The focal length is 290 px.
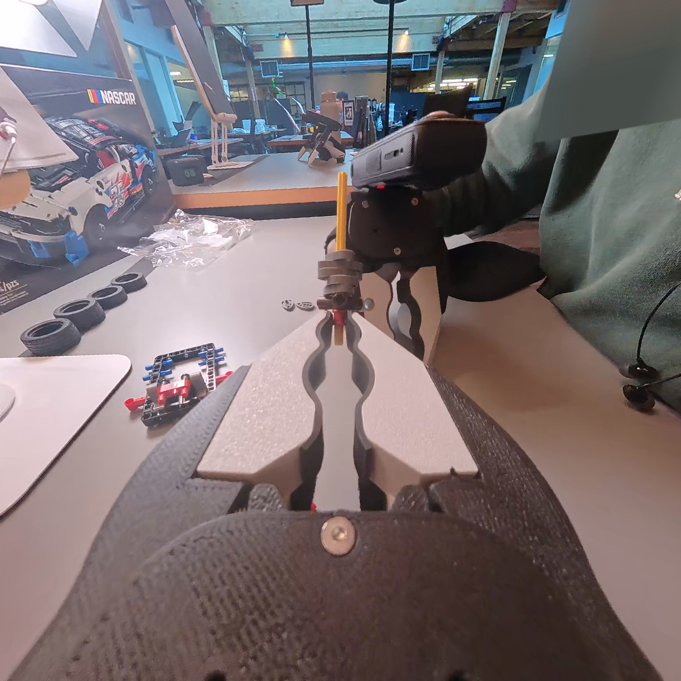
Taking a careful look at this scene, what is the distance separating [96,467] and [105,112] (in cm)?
58.6

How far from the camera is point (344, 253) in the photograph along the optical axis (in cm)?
13.8

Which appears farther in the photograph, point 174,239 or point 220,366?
point 174,239

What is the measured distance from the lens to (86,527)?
17.0 centimetres

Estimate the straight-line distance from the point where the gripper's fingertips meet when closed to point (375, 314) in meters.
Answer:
0.078

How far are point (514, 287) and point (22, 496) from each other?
0.496 metres

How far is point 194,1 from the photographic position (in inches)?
190.42

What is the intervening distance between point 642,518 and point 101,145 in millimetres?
776

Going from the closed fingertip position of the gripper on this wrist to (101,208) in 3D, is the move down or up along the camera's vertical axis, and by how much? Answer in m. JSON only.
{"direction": "up", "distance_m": 0.210}

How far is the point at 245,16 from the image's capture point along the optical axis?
16.035ft

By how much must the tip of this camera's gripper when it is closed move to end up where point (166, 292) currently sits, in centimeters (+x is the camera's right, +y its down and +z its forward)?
(-25.3, -5.5, 26.3)

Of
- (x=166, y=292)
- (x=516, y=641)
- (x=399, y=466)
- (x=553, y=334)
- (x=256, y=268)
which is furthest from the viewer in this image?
(x=256, y=268)

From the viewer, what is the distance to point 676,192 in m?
0.208

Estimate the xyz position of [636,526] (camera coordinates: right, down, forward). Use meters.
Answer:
(0.166, 0.104, 0.160)

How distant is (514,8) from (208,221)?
25.060 ft

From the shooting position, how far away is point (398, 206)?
22.2cm

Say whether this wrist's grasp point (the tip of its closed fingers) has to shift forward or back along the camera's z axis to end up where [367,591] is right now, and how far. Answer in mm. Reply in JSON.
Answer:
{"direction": "back", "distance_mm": 109}

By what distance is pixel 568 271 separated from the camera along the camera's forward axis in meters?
0.327

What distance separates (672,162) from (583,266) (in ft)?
0.350

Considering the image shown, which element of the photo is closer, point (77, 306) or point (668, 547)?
point (668, 547)

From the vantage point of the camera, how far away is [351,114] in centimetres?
372.9

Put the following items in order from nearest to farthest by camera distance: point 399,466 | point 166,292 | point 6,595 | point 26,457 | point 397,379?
point 399,466 < point 397,379 < point 6,595 < point 26,457 < point 166,292

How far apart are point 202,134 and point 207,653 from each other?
236.99 inches

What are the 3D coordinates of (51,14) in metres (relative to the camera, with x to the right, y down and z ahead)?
(-0.459, -0.518, 0.454)

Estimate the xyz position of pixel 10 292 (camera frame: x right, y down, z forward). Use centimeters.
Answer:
(-44.8, -6.5, 38.8)

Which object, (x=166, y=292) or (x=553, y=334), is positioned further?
(x=166, y=292)

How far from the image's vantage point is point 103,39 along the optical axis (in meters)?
0.462
